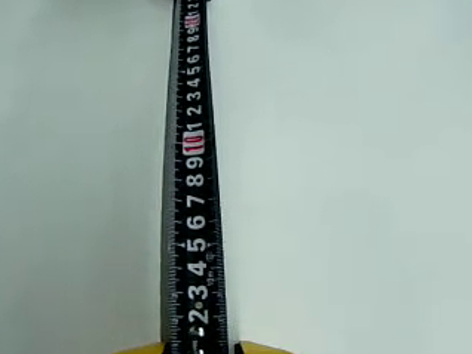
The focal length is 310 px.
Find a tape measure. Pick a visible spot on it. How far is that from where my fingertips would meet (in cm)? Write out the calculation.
Where the fingertips would meet: at (217, 339), depth ≈ 12.5 cm
Tape measure: at (193, 256), depth ≈ 13.0 cm
Forward = object depth − fingertip depth = 13.0 − 12.5 = 0.5 cm
Right of the fingertips ≈ -1.0 cm
Down from the fingertips ≈ -3.6 cm
Distance = √(forward² + right² + down²) = √(0.5² + (-1.0)² + (-3.6)²) = 3.8 cm
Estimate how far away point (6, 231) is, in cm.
13.5
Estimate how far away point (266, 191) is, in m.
0.158
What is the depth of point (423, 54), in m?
0.233
